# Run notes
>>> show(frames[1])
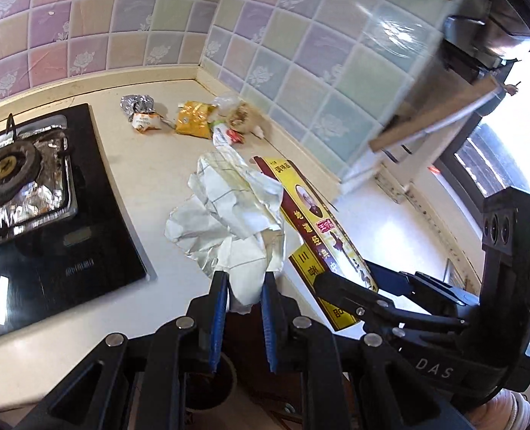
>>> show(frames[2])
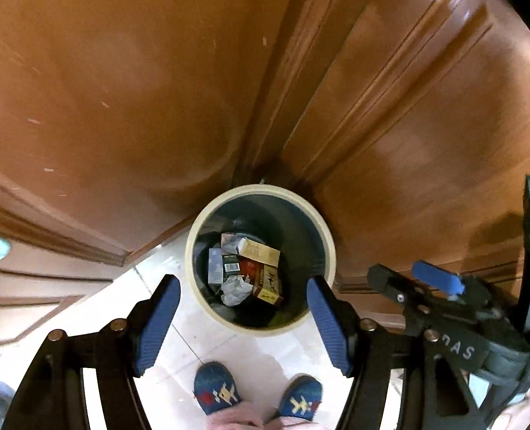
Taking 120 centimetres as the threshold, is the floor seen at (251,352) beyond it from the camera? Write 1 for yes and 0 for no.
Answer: 0
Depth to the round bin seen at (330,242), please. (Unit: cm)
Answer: 36.1
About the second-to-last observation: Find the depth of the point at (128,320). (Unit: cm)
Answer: 19.5
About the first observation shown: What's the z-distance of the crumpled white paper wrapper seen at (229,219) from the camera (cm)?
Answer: 11.4
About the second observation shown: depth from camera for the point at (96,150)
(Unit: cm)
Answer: 13.2
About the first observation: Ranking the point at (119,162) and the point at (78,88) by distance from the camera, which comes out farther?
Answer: point at (78,88)
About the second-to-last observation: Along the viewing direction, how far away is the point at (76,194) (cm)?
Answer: 24.0
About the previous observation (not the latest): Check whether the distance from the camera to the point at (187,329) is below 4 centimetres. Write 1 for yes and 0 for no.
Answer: 0
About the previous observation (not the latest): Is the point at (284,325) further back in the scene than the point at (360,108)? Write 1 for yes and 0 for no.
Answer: 0
